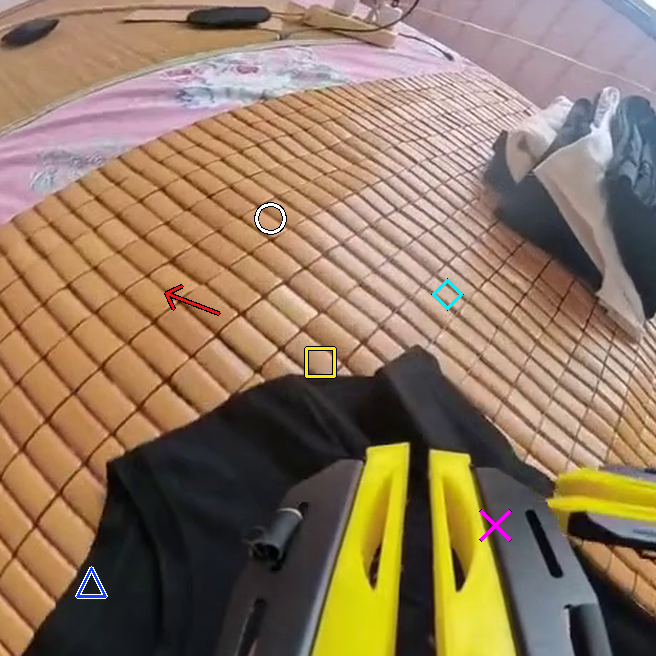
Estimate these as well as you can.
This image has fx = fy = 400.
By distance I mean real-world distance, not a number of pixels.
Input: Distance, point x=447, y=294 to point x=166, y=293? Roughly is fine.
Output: Estimated: 26 cm.
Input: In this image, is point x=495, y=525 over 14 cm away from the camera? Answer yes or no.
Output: no
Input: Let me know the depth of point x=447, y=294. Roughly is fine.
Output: I'd estimate 39 cm.
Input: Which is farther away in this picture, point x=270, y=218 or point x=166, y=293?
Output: Probably point x=270, y=218.
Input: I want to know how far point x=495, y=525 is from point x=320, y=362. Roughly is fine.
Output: Estimated: 24 cm.
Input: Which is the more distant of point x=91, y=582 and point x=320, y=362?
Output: It would be point x=320, y=362.
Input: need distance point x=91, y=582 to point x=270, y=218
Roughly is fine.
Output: Straight line: 33 cm.
